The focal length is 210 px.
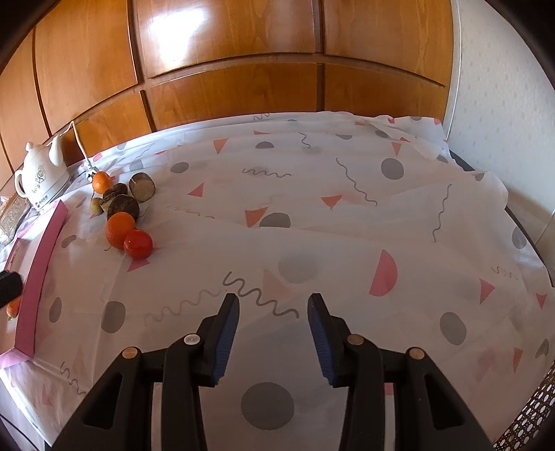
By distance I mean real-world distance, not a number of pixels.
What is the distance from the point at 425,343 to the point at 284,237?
15.0cm

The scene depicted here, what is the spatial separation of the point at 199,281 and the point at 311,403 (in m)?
0.124

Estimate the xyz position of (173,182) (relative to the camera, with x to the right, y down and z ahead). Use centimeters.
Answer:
(-14.4, -8.6, 27.7)

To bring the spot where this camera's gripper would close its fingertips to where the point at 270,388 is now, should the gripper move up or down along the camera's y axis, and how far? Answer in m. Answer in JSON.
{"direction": "down", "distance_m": 0.051}

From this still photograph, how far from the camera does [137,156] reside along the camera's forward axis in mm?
363

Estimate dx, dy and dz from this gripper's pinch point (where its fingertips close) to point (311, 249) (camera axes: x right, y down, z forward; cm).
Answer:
(3.1, -3.0, 4.9)

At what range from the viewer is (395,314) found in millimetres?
130

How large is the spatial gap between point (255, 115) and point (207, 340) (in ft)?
1.453

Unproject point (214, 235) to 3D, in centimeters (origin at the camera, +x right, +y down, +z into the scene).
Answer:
(-5.6, -0.6, 20.0)

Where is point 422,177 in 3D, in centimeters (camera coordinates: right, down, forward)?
(18.3, -7.9, 20.5)

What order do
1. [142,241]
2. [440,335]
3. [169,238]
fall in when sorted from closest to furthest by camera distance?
[440,335] → [142,241] → [169,238]

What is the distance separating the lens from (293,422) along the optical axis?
89 mm

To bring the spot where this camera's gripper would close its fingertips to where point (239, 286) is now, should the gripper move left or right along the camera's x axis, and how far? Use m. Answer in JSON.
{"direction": "left", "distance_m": 0.027}

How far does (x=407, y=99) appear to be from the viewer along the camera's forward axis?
14.17 inches

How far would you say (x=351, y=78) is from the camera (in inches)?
13.38

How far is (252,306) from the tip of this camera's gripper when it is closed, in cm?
2.7

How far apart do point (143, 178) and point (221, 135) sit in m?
0.194

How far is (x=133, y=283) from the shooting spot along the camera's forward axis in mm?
164

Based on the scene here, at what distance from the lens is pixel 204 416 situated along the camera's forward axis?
9.1 cm

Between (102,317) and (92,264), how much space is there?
0.257 feet

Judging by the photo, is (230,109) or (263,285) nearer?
(263,285)

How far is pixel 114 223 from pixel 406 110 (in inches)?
24.66

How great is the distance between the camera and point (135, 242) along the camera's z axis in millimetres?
172

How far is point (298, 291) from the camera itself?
153 millimetres

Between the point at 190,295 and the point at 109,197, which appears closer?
the point at 190,295

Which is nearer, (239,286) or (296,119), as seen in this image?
(239,286)

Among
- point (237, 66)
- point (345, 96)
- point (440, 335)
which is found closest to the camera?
point (440, 335)
